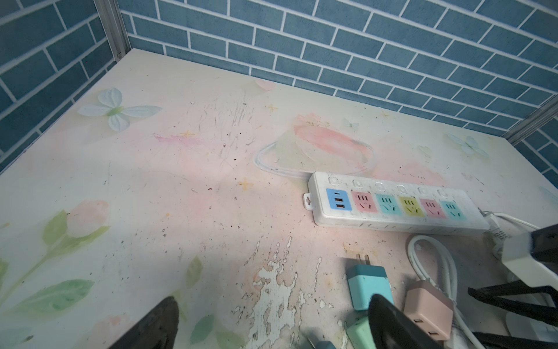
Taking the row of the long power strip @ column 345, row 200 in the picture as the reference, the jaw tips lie below it.
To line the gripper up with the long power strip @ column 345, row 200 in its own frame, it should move 10.8 centimetres right and 5.8 centimetres down.
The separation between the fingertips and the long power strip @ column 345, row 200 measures 22.2 centimetres.
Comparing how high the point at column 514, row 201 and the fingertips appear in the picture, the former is higher.
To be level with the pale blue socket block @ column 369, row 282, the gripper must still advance 9.6 centimetres.
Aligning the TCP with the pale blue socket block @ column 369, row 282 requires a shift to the right.
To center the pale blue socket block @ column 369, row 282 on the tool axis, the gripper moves 11.4 centimetres right and 11.0 centimetres down.
